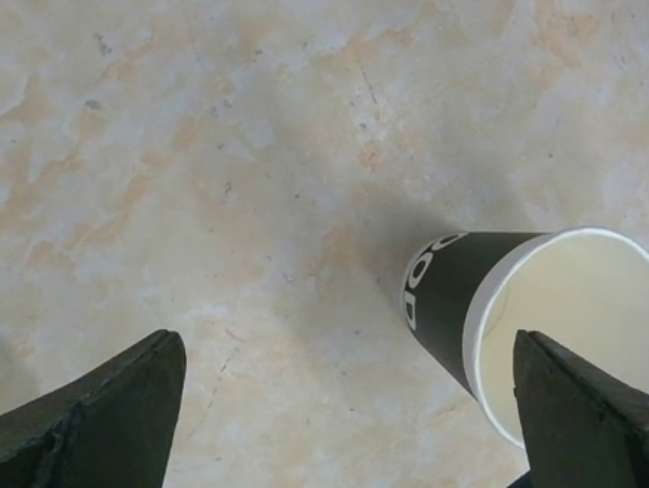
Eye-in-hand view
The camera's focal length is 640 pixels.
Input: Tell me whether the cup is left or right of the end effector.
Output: right
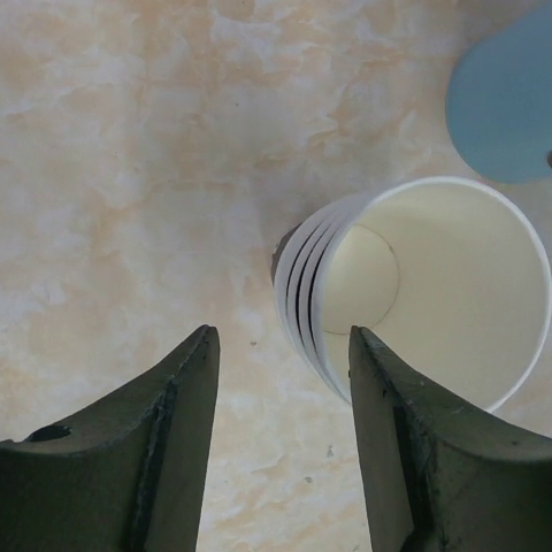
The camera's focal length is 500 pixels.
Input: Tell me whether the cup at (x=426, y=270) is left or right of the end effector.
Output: right
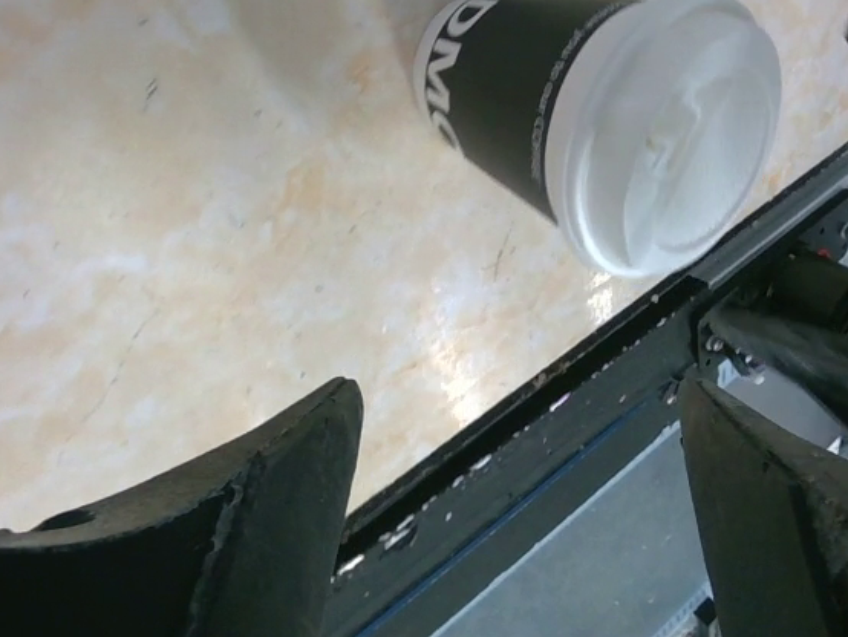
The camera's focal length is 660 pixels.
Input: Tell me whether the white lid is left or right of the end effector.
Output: right
